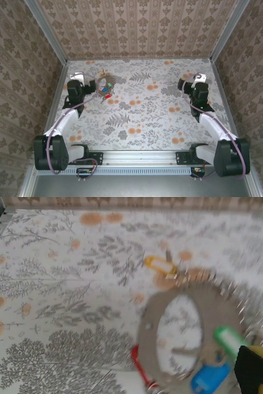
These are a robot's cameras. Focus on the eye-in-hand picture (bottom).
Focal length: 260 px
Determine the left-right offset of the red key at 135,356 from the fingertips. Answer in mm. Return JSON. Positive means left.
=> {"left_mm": -31}
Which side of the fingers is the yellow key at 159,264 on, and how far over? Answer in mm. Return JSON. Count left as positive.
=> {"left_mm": -76}
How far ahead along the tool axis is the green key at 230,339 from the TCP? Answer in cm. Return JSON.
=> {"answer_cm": 15.4}
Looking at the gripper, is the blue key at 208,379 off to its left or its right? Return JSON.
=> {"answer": "right"}
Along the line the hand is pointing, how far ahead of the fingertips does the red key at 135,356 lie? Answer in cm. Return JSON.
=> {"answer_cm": 14.3}
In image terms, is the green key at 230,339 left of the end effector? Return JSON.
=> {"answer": false}
